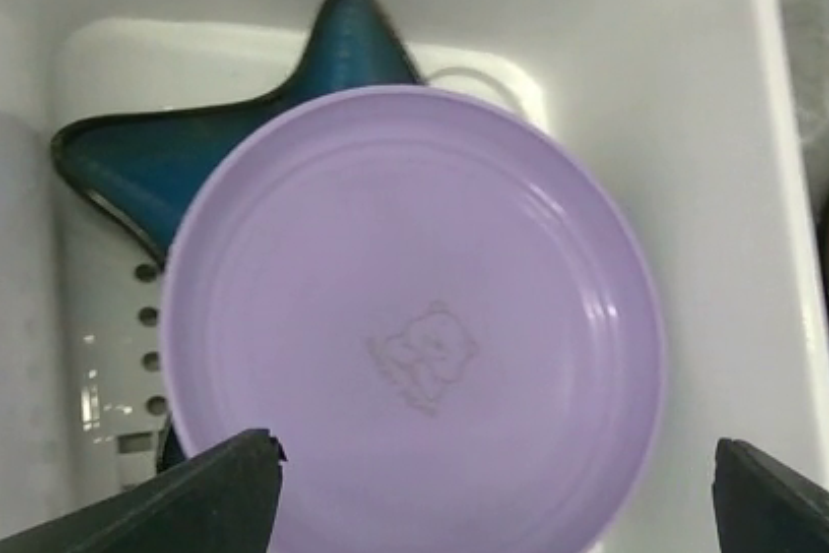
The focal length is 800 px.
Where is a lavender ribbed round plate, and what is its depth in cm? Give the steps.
Pixel: (411, 291)
Opposite edges: (245, 143), (586, 550)
Span in the image = √((586 - 245)² + (550 - 143)²) = 531 px
Real span ≈ 19.9 cm
Distance = focal length · real span / span in the image = 800 · 19.9 / 531 = 30.0 cm
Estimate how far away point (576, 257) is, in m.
0.346
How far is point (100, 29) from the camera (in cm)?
32.9
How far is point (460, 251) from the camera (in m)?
0.329
